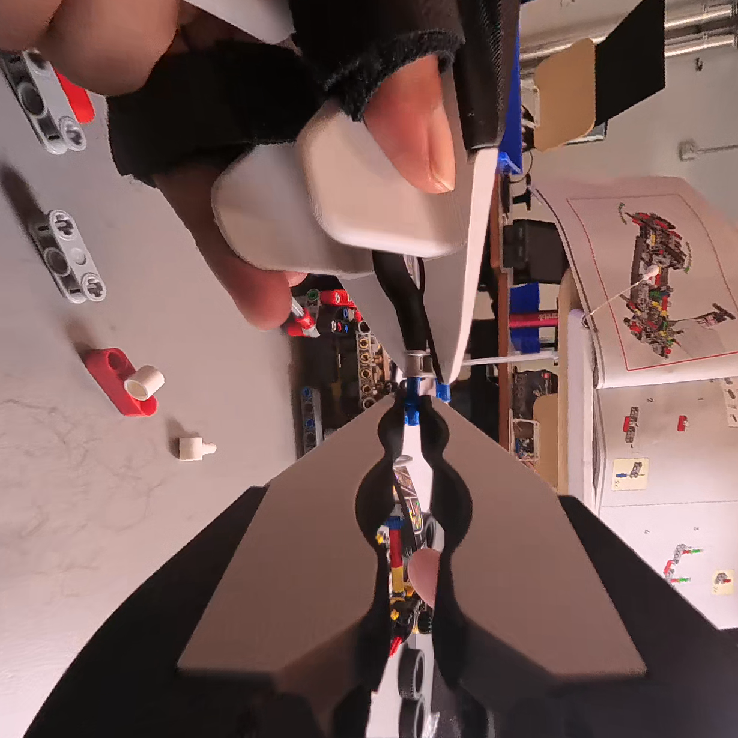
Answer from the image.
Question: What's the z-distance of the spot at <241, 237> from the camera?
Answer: 128 millimetres

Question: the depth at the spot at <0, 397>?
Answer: 128 millimetres

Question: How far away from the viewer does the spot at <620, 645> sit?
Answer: 58 millimetres

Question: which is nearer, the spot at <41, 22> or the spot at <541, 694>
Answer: The spot at <541, 694>

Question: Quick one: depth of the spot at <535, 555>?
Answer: 74 millimetres

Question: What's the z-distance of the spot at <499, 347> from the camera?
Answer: 1657 millimetres

